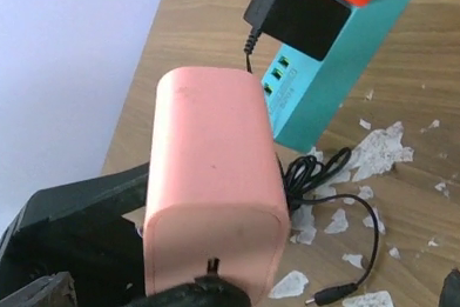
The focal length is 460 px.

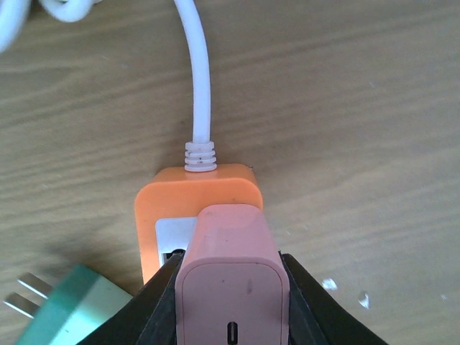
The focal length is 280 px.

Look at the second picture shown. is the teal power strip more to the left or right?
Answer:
left
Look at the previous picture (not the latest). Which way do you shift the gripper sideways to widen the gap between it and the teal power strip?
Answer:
left
